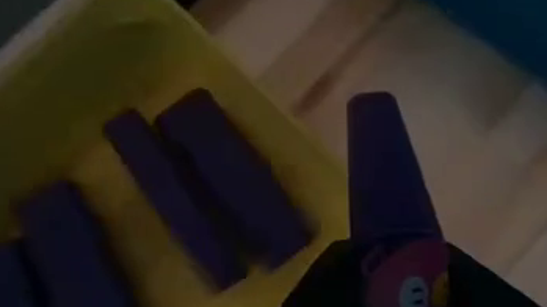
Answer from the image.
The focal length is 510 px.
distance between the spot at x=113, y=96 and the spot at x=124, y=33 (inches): 1
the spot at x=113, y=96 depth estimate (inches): 9
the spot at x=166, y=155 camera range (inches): 8
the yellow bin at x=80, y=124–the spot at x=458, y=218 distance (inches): 6
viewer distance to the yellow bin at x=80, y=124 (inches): 8
